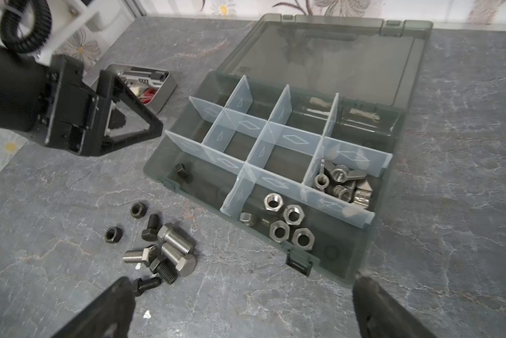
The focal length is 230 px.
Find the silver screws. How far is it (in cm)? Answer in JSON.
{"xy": [177, 242], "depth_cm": 31.1}
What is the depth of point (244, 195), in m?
0.310
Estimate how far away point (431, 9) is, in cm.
39.4
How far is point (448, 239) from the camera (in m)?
0.242
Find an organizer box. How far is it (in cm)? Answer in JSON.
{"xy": [344, 238], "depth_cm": 26.6}
